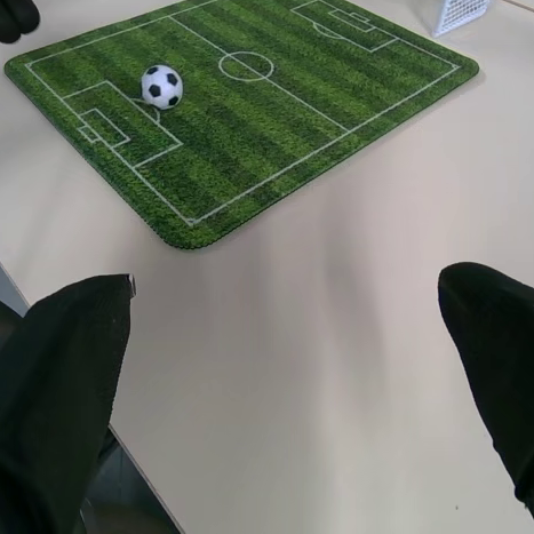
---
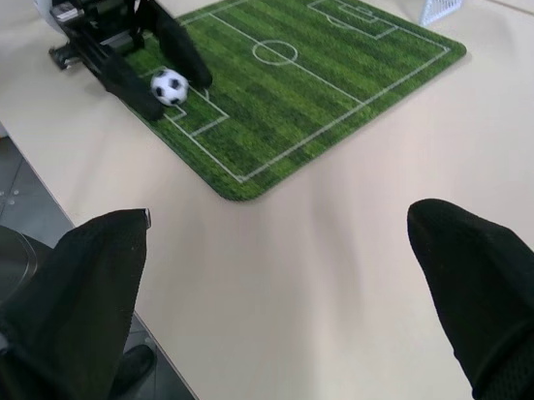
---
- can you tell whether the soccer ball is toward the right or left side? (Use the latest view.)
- left
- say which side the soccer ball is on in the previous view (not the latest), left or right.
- left
